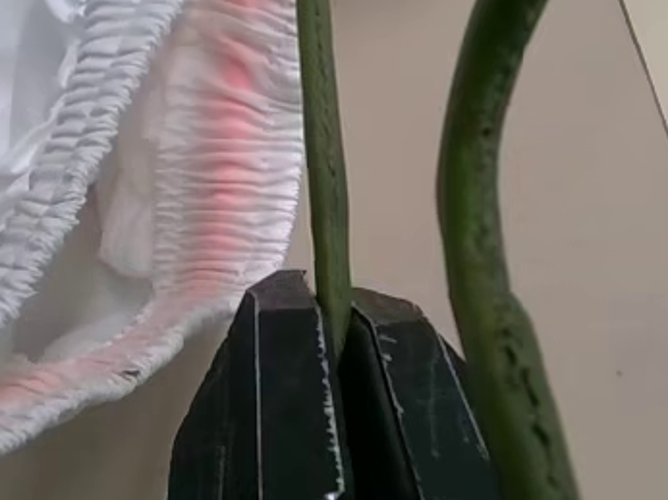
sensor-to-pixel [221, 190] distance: 0.12 metres.
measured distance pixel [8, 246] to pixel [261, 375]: 0.06 metres.
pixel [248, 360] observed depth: 0.07 metres.
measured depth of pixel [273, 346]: 0.07 metres.
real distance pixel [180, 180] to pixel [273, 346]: 0.06 metres.
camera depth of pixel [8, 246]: 0.11 metres.
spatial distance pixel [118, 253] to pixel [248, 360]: 0.08 metres.
